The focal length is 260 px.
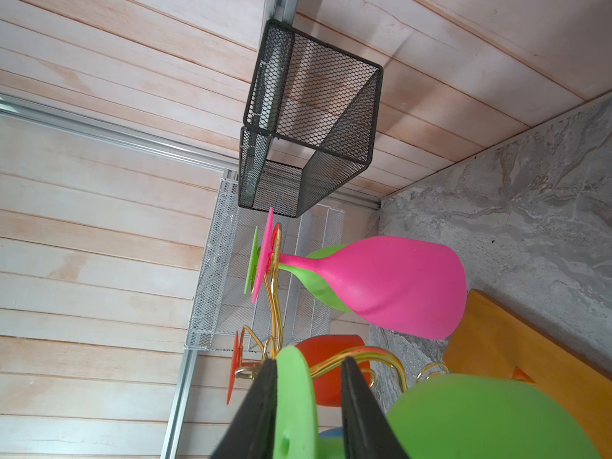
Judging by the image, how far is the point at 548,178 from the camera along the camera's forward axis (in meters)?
0.33

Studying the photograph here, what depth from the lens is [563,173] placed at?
31.2 centimetres

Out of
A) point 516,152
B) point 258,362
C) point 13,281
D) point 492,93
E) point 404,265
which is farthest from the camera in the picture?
point 13,281

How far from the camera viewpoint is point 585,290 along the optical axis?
0.27 meters

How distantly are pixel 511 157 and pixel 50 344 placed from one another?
3.108 ft

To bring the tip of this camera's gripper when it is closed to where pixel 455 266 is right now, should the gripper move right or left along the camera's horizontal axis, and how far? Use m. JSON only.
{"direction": "right", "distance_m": 0.125}

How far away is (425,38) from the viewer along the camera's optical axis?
0.958ft

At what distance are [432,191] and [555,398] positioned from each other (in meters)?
0.36

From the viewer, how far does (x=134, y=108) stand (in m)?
0.54

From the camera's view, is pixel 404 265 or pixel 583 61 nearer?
pixel 404 265

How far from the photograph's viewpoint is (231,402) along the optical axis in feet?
2.10

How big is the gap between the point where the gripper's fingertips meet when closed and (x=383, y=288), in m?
0.12

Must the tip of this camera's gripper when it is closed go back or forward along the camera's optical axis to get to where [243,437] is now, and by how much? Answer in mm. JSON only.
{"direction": "back", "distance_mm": 34}

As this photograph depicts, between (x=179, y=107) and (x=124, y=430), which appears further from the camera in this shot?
(x=124, y=430)

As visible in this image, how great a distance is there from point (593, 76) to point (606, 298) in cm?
23.3

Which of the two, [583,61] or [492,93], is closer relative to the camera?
[583,61]

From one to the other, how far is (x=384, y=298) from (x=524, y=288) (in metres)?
0.26

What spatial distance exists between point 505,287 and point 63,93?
87.0cm

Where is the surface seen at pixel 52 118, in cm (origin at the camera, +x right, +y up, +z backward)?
(-58.0, 23.9, -58.5)

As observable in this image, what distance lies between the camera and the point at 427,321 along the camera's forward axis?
205 mm

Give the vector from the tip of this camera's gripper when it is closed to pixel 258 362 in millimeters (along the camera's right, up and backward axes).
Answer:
(-43, -65, -140)

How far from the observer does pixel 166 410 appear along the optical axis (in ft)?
1.98

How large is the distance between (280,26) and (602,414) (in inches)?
17.87

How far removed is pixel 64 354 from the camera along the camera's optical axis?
1.866 feet

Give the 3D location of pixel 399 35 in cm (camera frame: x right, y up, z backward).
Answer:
(10.9, 21.2, -29.5)

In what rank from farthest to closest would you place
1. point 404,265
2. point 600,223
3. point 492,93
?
point 492,93
point 600,223
point 404,265

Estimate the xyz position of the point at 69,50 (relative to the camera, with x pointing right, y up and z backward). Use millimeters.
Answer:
(-387, 276, -416)
